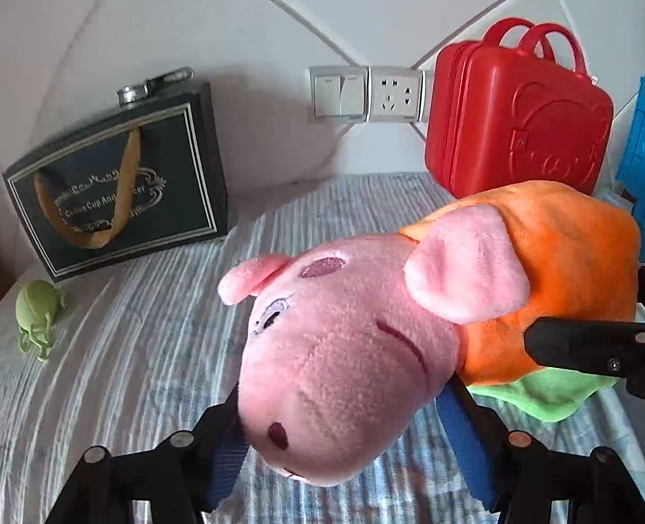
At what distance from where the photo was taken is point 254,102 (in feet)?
1.268

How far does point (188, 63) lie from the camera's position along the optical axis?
32.8cm

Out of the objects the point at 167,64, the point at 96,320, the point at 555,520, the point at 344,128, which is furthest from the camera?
the point at 344,128

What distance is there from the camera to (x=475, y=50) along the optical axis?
0.278 meters

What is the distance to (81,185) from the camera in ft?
0.911

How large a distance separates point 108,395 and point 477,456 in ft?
0.911

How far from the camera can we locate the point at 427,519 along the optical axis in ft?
0.465

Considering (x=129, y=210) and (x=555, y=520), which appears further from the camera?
(x=129, y=210)

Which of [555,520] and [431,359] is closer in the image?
[431,359]

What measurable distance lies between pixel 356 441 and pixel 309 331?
0.033 m

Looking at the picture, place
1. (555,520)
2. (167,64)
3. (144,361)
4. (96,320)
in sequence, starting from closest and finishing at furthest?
(555,520) < (144,361) < (96,320) < (167,64)

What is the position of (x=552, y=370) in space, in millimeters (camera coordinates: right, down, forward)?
(182, 83, 195)

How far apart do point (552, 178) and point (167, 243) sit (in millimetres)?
515

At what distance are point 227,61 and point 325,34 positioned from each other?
0.429 feet

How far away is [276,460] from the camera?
0.074m

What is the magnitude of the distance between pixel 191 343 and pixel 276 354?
0.669 ft

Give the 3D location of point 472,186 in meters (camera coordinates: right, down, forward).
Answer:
(0.183, -0.097, 0.356)

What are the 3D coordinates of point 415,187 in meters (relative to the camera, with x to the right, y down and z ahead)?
(0.139, -0.116, 0.464)

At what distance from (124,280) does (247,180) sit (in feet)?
0.741

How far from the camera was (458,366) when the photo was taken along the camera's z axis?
0.099 metres

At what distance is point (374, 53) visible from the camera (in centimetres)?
37.2

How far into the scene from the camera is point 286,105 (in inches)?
15.68

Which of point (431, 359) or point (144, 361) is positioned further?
point (144, 361)
